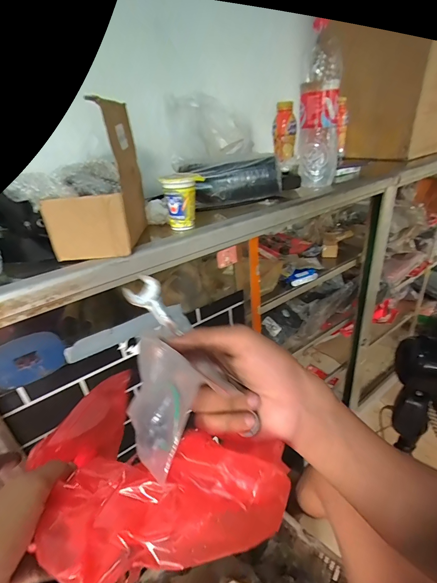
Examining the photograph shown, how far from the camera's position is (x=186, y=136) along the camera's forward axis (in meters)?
0.802

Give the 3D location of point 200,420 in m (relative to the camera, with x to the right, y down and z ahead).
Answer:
(-0.014, 0.096, 0.229)

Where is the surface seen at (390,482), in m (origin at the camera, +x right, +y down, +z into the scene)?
(0.151, 0.167, 0.270)

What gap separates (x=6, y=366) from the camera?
0.421 m

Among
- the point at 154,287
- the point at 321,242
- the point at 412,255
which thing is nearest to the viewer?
the point at 154,287

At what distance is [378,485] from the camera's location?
267 millimetres

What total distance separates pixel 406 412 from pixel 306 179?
2.080 ft

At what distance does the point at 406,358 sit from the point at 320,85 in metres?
0.627

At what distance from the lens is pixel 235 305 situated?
0.645m

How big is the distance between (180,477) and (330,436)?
0.411ft

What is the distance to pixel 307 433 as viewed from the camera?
245mm

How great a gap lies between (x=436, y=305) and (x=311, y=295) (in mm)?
902

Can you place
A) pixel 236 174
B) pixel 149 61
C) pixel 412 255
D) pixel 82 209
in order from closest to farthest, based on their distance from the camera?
pixel 82 209 → pixel 236 174 → pixel 149 61 → pixel 412 255

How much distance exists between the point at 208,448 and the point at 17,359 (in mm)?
347

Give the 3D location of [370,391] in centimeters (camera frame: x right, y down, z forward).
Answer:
(69.9, 46.1, 142.0)

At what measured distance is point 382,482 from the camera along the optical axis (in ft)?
0.878

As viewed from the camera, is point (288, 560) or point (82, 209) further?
point (288, 560)

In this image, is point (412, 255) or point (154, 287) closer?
point (154, 287)

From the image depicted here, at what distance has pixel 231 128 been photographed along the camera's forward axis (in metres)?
0.878

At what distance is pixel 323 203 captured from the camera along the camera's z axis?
2.242 feet

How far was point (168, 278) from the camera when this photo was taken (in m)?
0.670

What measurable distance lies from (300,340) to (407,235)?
1.534 ft

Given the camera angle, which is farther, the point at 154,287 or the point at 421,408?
the point at 421,408
